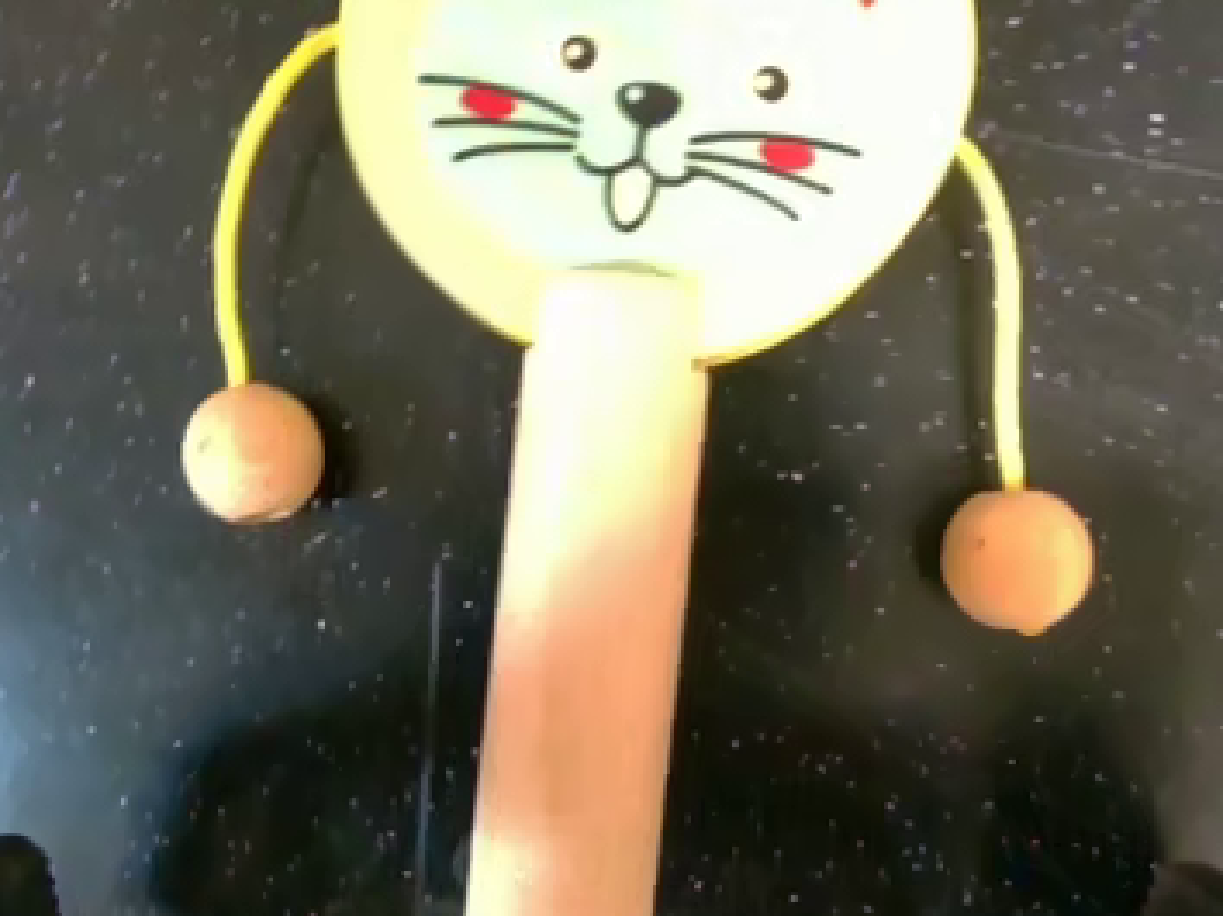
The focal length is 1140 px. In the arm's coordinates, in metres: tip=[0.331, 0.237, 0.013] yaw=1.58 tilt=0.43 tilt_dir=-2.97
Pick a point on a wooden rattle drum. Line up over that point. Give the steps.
Wooden rattle drum: at (602, 582)
Where the gripper would land: (598, 869)
Gap right in the picture ≈ 0.001 m
Gap up in the picture ≈ 0.026 m
Picture right, in the arm's axes = (cos(yaw), sin(yaw)) = (cos(1.58), sin(1.58)) = (-0.009, 1.000)
Picture up, in the arm's axes = (-sin(yaw), cos(yaw)) = (-1.000, -0.009)
Move = gap right * picture right + gap up * picture up = 0.001 * (-0.009, 1.000) + 0.026 * (-1.000, -0.009) = (-0.026, 0.001) m
Target = tip + move = (0.331, 0.237) + (-0.026, 0.001) = (0.305, 0.238) m
Length of the move = sqrt((-0.026)^2 + 0.001^2) = 0.026 m
Already lined up (within 0.02 m)? 0.026 >= 0.02, so no
